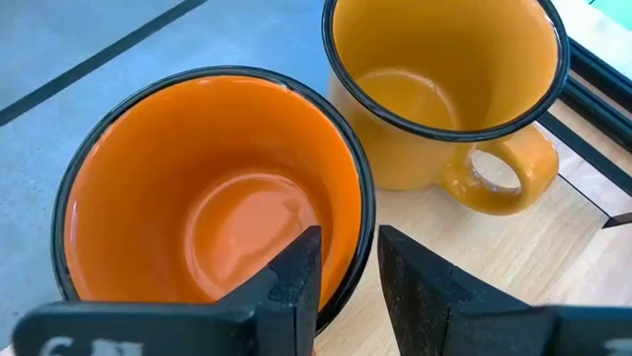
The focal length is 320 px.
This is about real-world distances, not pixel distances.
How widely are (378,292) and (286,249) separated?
130mm

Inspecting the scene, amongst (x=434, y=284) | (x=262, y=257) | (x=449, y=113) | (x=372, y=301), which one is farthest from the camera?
(x=449, y=113)

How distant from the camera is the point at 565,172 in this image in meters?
0.229

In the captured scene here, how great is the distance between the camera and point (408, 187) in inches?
8.12

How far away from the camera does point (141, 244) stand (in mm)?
133

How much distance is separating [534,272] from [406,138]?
0.139 meters

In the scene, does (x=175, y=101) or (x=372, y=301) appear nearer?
(x=175, y=101)

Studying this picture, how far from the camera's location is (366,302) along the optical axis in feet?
0.636

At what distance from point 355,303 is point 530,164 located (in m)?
0.121

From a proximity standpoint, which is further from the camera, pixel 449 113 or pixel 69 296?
pixel 449 113

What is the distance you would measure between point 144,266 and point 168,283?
12 mm

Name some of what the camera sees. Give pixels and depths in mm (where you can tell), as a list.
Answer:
- orange mug (218,209): 157 mm
- amber-yellow mug (444,90)

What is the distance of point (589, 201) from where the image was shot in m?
0.222

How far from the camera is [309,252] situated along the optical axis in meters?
0.083

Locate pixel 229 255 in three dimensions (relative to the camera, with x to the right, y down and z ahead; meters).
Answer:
(-0.042, 0.035, 0.152)

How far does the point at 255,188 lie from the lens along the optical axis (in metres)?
0.160

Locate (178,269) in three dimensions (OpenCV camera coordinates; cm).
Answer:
(-6.3, 4.0, 14.4)

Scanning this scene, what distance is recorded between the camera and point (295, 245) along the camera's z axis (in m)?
0.088
